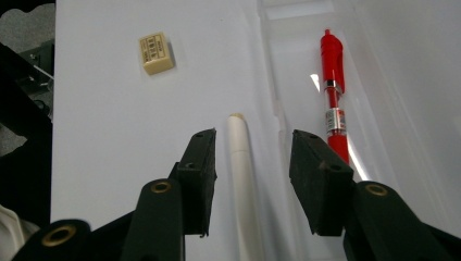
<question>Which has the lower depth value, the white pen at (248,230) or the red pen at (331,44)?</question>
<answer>white pen</answer>
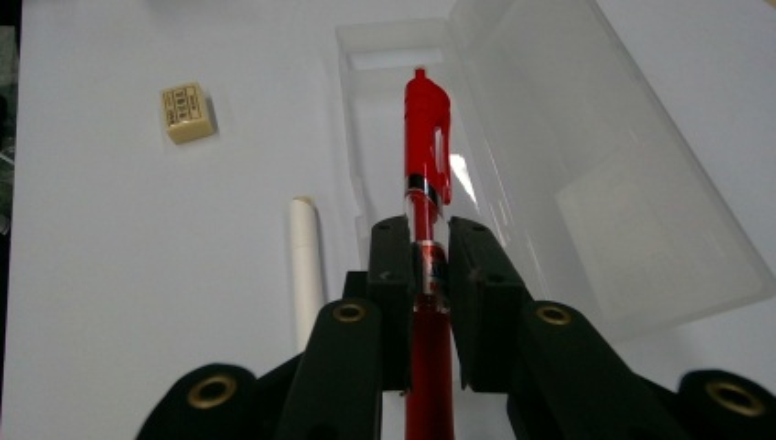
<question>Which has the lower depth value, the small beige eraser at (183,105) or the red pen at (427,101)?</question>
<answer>red pen</answer>
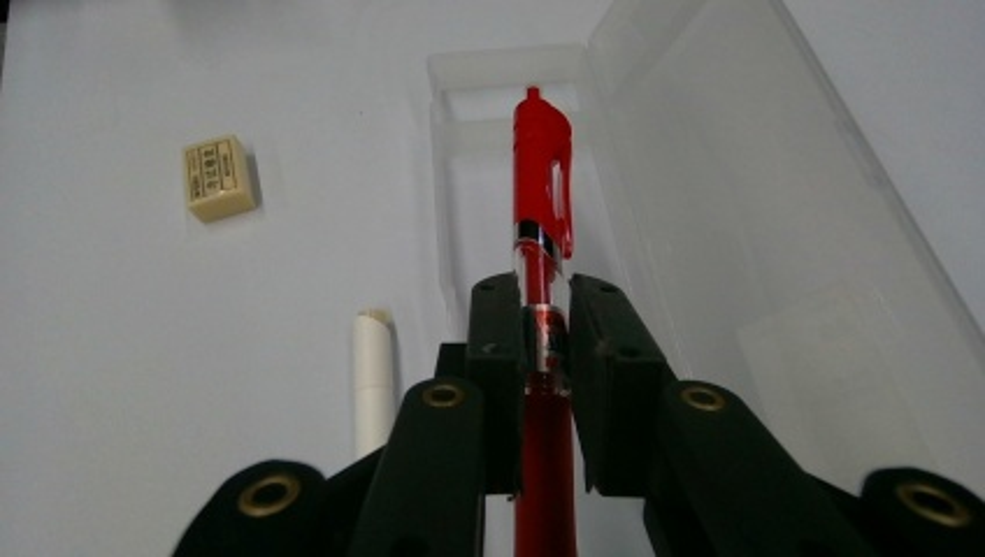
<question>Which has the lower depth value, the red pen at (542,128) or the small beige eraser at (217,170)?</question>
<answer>red pen</answer>
